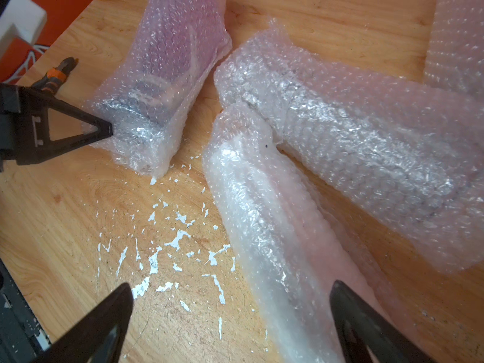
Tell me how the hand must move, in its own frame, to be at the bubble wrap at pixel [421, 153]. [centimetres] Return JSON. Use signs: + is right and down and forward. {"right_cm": 13.3, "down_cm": -3.8, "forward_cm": 7.5}
